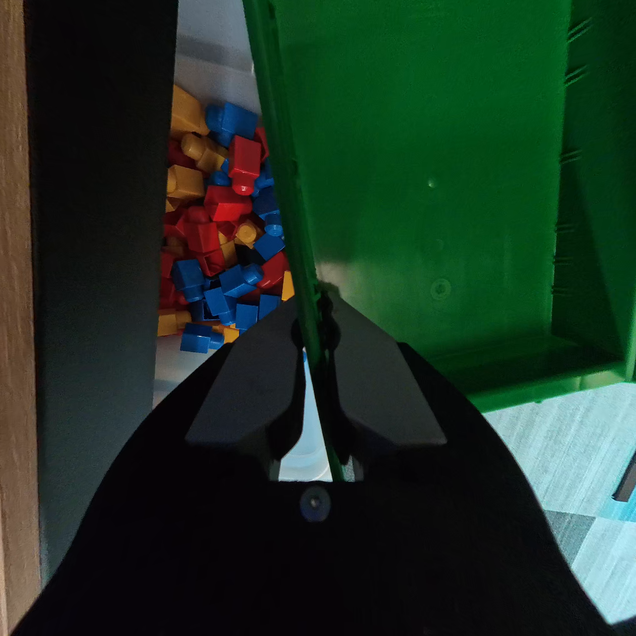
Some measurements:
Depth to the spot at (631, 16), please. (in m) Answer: Approx. 0.140 m.
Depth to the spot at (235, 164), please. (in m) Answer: Approx. 0.319 m.
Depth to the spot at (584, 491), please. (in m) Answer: Approx. 1.511 m.
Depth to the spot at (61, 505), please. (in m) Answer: Approx. 0.083 m.
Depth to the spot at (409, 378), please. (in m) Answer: Approx. 0.082 m.
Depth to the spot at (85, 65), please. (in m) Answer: Approx. 0.067 m.
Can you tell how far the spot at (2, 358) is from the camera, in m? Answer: Approx. 0.060 m.
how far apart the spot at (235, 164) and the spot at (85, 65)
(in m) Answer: Approx. 0.282 m.
